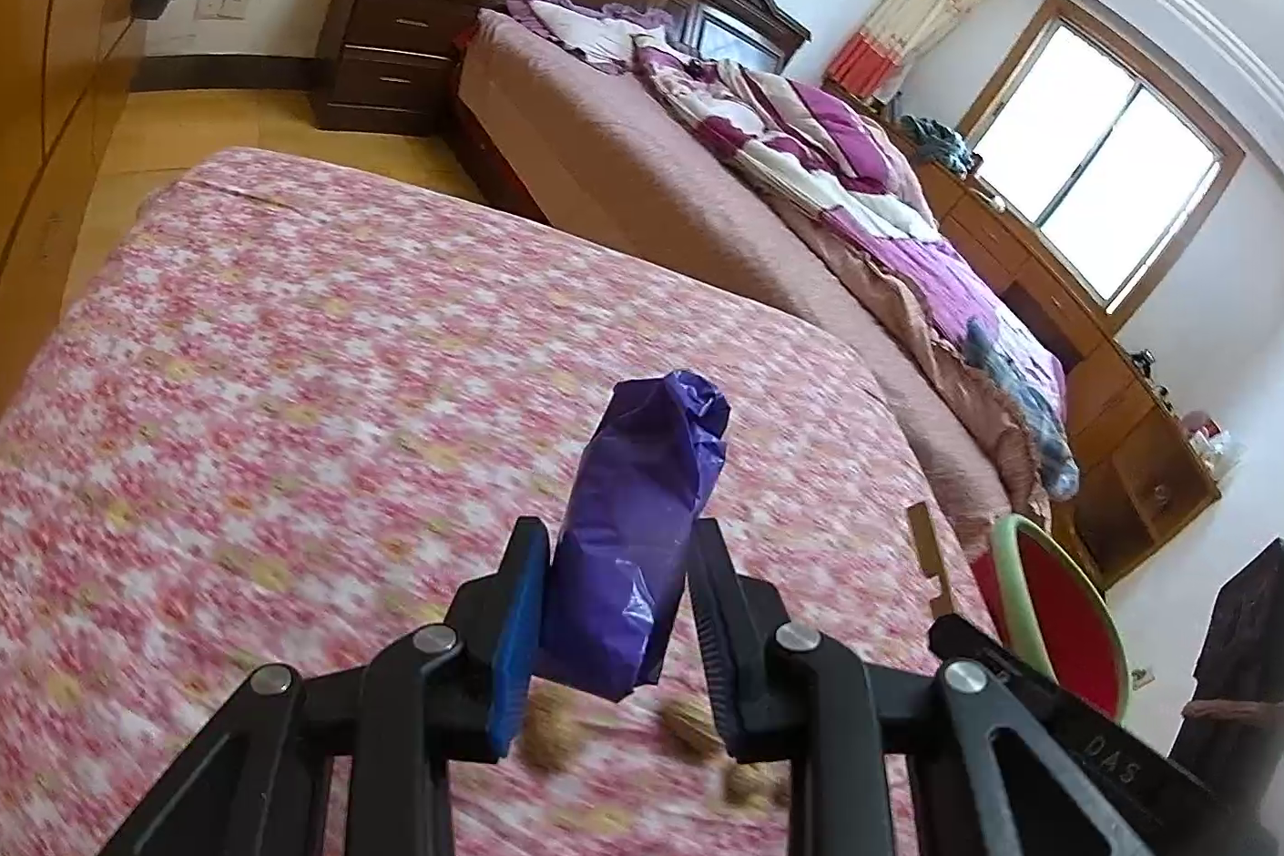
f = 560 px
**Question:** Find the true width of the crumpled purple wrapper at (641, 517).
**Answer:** Around 26mm across.

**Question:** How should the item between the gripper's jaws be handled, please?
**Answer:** Hold it gently but steadily so that its thin, shiny wrapping isn't torn or crushed.

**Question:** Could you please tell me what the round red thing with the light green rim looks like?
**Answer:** A basin or open container

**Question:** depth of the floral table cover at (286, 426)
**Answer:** It's 190mm away.

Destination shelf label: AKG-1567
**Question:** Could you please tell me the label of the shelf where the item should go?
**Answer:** The destination shelf label is AKG-1567.

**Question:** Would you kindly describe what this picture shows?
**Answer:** A black gripper holds a shiny purple packet above a pink floral-covered surface in a bedroom with a bed, wooden furniture and a bright window.

